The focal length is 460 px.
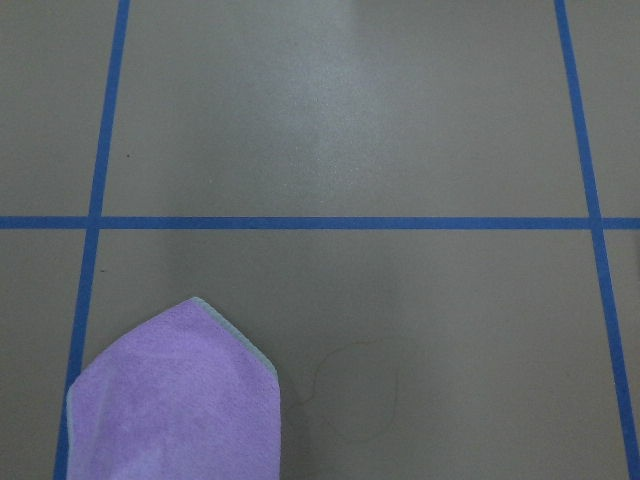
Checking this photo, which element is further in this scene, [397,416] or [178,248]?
[178,248]

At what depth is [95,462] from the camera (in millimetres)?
250

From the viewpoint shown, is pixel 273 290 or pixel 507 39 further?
pixel 507 39

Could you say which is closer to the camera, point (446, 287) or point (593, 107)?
point (446, 287)

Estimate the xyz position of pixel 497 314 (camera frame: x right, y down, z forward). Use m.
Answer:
(0.135, 0.058, 0.354)

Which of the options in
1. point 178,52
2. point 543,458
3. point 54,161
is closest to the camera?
point 543,458

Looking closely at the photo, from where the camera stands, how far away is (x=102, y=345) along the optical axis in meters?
0.338

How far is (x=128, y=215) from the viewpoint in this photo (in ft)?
1.192

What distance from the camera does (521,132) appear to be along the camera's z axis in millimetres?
393

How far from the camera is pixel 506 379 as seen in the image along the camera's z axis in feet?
1.121

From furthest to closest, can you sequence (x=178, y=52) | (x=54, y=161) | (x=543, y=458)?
(x=178, y=52)
(x=54, y=161)
(x=543, y=458)

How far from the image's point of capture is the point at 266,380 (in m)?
0.321

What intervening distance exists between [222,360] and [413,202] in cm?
19.0

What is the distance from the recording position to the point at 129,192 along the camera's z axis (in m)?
0.368

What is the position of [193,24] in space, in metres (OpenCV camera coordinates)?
(-0.113, -0.189, 0.408)

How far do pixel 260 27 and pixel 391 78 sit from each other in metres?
0.125

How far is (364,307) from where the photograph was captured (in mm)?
351

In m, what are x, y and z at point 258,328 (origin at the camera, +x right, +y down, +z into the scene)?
(-0.047, 0.067, 0.345)

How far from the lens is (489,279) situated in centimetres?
36.0

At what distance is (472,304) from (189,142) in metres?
0.260

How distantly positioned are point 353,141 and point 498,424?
244mm

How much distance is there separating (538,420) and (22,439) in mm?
366

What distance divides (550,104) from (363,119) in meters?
0.164
